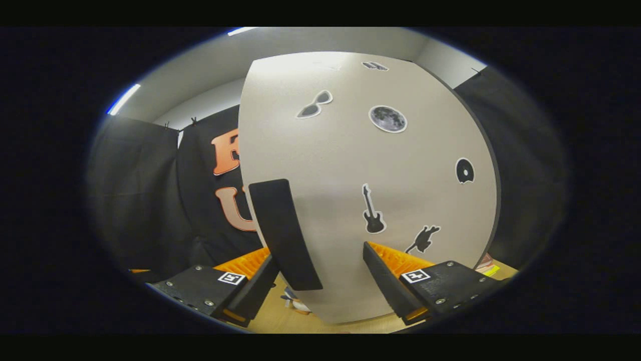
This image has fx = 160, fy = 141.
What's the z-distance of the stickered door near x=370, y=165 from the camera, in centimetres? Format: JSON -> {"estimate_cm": 15.0}
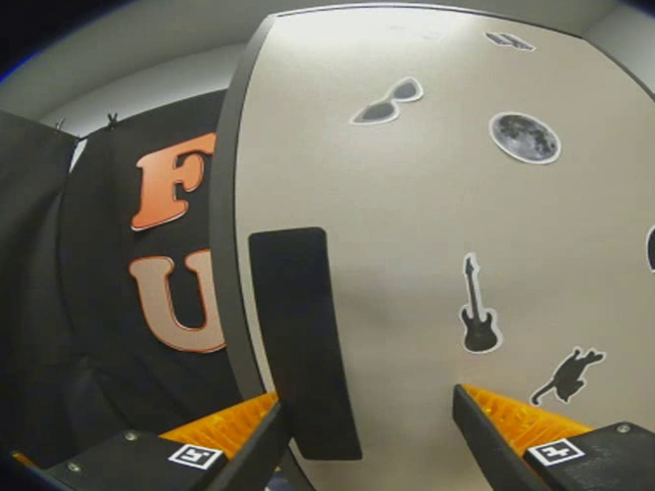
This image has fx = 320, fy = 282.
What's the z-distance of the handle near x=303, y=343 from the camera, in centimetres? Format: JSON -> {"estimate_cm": 11.5}
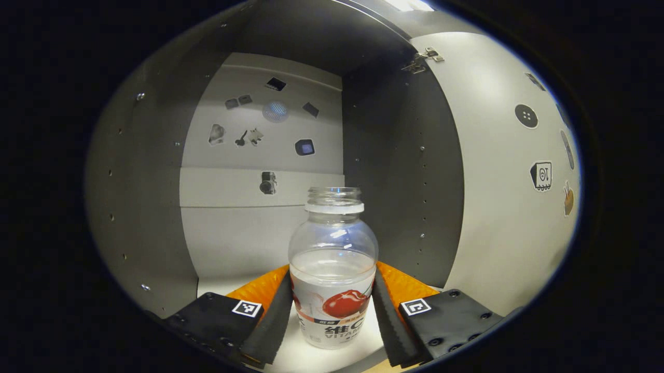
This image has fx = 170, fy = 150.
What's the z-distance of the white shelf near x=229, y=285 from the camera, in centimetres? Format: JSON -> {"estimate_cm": 20.6}
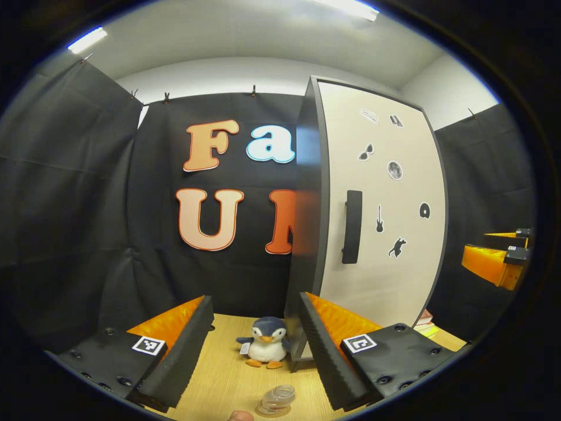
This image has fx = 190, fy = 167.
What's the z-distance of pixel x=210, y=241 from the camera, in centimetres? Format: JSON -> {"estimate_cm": 74.8}
